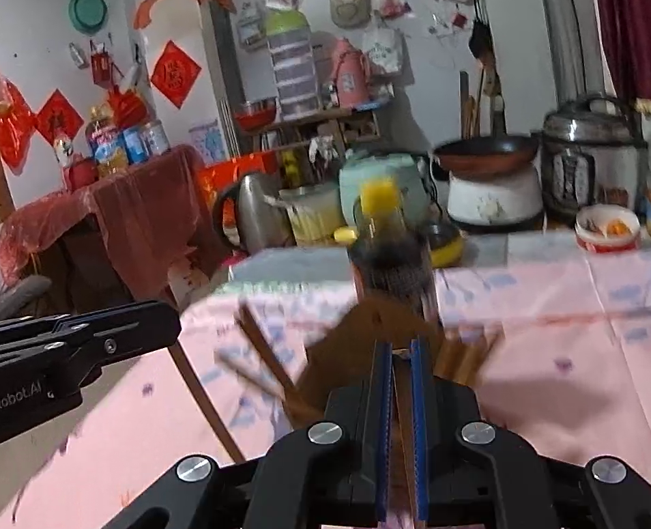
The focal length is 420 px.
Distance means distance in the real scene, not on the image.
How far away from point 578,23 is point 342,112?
1363mm

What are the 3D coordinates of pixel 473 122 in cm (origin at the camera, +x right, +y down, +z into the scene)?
(83.4, -82.0, 220.6)

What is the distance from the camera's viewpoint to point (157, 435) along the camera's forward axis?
1.668 feet

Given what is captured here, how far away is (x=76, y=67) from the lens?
237.2 centimetres

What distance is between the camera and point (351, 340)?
0.343 meters

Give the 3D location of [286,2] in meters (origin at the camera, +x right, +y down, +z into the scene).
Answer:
(-0.307, -1.602, 2.241)

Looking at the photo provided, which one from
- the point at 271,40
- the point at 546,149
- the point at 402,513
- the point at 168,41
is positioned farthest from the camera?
the point at 168,41

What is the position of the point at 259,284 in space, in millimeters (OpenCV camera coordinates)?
(-138, 43, 870)

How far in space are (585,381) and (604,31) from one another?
2.900 feet

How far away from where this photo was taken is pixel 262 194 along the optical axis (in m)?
1.098

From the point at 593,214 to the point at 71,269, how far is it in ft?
8.096

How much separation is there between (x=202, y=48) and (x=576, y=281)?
241.5 centimetres

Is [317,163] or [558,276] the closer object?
[558,276]

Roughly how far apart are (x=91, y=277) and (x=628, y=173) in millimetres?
2637

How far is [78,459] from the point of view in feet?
1.581

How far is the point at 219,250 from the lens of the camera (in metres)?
2.419

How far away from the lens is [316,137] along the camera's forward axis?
2.240 meters

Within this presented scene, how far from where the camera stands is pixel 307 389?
0.342 meters

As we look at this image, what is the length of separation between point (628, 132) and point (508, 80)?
4.748 ft

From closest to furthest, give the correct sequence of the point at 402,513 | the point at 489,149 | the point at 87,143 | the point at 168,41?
the point at 402,513, the point at 489,149, the point at 87,143, the point at 168,41

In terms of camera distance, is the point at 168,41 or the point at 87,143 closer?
the point at 87,143

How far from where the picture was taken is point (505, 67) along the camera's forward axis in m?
1.899

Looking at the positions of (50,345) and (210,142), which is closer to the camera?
(50,345)
